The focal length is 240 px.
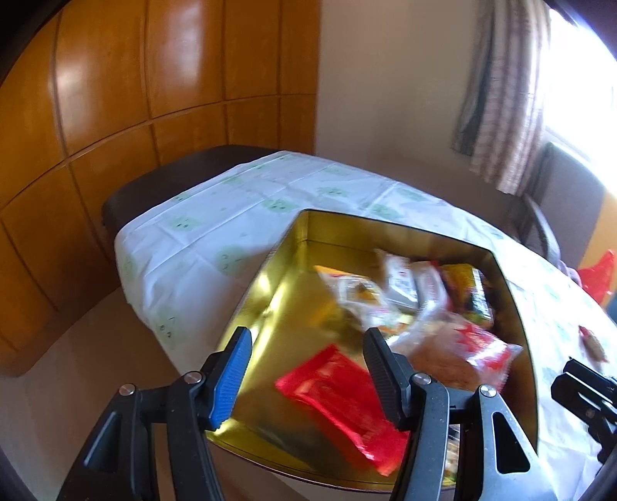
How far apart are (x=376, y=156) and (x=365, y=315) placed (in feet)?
4.813

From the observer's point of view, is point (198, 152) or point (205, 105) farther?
point (205, 105)

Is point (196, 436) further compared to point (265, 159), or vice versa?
point (265, 159)

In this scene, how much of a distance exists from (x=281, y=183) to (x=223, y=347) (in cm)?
40.0

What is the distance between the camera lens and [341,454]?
0.472 ft

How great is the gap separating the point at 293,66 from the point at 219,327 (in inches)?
60.28

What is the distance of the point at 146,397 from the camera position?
0.062 metres

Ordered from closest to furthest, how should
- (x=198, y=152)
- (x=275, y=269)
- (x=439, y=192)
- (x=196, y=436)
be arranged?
(x=196, y=436) → (x=275, y=269) → (x=198, y=152) → (x=439, y=192)

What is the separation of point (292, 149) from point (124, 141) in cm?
108.5

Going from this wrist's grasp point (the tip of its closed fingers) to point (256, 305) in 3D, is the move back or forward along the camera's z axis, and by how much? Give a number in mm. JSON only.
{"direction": "forward", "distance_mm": 87}

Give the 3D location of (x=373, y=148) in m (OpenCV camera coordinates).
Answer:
(0.437, -0.783, 1.358)

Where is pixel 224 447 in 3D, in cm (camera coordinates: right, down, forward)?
(-5.3, 11.7, 11.5)

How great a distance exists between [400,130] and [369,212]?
1.159m

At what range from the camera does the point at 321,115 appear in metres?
1.441

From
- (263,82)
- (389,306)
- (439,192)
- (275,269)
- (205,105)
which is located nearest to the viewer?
(389,306)

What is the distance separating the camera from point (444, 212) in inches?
16.56

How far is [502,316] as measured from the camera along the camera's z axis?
20.5cm

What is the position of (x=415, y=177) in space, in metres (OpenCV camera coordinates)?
(0.674, -0.564, 1.282)

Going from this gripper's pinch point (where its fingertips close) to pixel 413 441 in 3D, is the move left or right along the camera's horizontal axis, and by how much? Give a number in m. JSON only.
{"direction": "right", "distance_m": 0.029}

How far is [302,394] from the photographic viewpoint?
0.537 ft

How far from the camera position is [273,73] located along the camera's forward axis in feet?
3.258

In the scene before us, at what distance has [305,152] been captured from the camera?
5.169 ft

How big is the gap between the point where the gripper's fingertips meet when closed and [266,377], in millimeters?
95

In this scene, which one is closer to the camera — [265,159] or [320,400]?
[320,400]

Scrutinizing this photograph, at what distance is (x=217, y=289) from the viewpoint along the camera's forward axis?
26.5 cm

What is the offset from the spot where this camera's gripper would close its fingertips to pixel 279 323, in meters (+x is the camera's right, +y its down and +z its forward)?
(-0.027, 0.022, 0.106)

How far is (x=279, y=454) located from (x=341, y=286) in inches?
6.16
